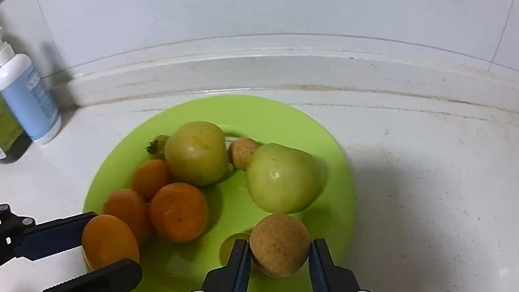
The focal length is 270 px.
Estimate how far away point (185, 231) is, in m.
0.161
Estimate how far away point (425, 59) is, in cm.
25.7
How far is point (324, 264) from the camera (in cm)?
9.8
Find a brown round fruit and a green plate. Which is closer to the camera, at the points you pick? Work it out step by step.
Brown round fruit: pixel (279, 245), depth ≈ 10.8 cm
Green plate: pixel (336, 176), depth ≈ 19.4 cm
Comparison: 10.8 < 19.4
Closer: brown round fruit
